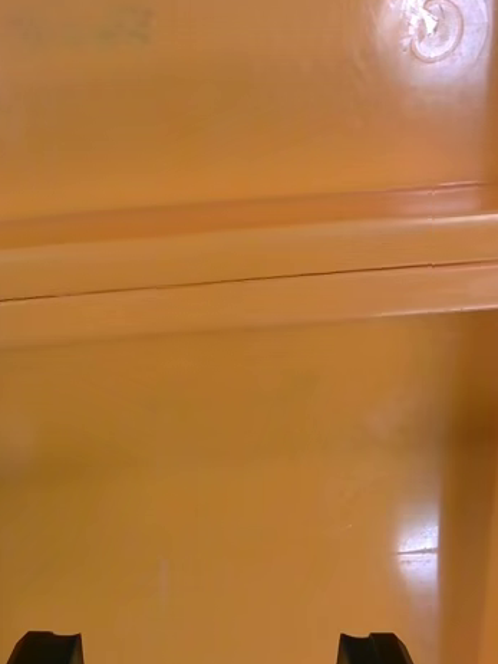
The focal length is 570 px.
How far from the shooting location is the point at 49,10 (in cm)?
20.8

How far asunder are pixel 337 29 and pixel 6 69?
0.12 m

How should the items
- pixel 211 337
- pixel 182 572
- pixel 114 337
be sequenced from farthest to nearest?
1. pixel 182 572
2. pixel 211 337
3. pixel 114 337

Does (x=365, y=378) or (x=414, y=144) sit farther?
(x=365, y=378)

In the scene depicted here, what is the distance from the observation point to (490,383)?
10.33 inches

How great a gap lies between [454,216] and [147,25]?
130 millimetres

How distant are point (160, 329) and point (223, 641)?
0.20m

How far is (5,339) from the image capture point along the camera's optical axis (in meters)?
0.17

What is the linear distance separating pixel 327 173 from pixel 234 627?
0.748 feet

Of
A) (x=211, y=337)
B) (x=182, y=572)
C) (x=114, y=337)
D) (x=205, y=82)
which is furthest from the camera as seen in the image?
(x=182, y=572)

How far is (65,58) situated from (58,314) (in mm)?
104

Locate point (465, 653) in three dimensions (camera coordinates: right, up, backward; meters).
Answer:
(0.119, -0.177, -0.304)

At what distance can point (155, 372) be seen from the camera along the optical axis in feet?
0.81

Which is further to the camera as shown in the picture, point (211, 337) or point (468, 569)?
point (468, 569)

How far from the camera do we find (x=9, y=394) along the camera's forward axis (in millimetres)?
244

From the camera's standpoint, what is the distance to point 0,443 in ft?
0.82

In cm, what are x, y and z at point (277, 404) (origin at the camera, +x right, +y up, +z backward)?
(1.3, -3.3, -25.6)

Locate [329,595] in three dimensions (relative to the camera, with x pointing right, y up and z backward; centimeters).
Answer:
(4.2, -13.7, -28.7)

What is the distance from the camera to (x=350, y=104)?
0.743 feet

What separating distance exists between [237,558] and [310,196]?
175 millimetres

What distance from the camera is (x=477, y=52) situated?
0.741ft

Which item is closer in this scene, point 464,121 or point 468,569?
point 464,121

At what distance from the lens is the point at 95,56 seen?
0.21 m
